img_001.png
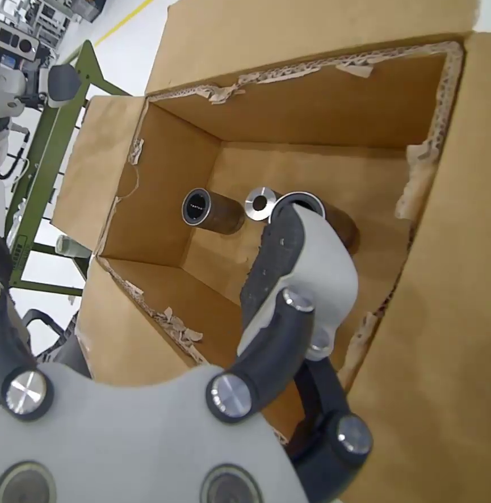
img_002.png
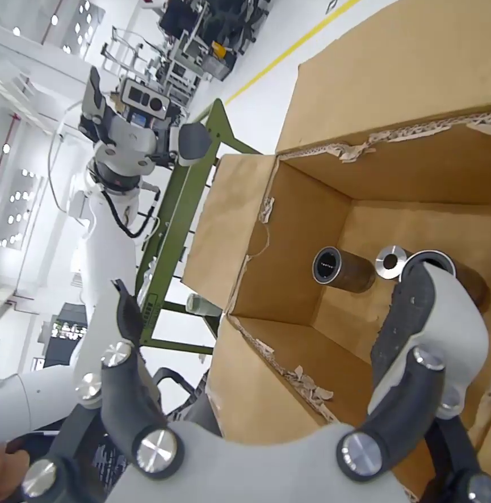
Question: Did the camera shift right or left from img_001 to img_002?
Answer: left

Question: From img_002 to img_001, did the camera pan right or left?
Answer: right

